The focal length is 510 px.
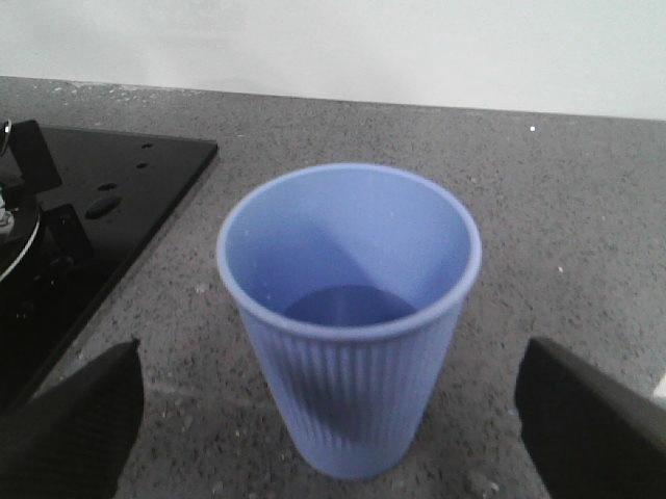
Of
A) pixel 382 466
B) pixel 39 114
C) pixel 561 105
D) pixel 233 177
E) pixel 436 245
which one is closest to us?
pixel 436 245

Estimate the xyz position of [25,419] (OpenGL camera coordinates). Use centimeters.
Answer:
(-4.9, -2.8, -8.0)

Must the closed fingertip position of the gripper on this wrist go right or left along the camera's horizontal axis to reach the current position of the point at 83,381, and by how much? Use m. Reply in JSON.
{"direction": "left", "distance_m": 0.046}

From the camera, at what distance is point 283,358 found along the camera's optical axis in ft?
0.489

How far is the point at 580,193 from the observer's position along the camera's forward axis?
35.2 cm

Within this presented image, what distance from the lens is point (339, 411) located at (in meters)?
0.163

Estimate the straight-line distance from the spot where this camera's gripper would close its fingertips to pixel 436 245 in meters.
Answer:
0.078

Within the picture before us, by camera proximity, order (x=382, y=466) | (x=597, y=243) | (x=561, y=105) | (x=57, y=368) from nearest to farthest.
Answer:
(x=382, y=466)
(x=57, y=368)
(x=597, y=243)
(x=561, y=105)

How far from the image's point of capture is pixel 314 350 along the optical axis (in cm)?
14.0

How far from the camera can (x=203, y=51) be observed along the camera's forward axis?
46.0cm

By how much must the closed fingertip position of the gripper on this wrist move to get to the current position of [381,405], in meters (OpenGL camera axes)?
(0.013, -0.021, -0.044)

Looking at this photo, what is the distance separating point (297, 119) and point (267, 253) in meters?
0.274

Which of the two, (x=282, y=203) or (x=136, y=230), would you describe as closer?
(x=282, y=203)

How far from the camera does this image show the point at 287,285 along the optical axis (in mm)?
204

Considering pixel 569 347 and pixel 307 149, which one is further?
pixel 307 149

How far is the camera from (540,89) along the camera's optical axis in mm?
420

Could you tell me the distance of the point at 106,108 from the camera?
1.524 feet

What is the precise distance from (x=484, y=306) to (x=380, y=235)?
0.104m

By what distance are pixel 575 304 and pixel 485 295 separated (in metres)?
0.047

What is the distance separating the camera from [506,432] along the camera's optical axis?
22.1 cm

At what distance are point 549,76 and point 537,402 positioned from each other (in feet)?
1.202

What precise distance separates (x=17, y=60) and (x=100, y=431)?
1.761ft

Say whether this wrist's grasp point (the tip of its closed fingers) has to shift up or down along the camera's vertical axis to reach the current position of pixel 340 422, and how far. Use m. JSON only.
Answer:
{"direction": "down", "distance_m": 0.029}

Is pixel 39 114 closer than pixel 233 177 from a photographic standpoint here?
No

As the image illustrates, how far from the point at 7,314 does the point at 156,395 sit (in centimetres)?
10.2

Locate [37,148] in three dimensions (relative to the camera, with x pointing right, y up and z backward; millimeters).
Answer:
(-188, 57, -324)

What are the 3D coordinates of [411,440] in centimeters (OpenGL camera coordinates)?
(3.1, -8.4, -21.2)
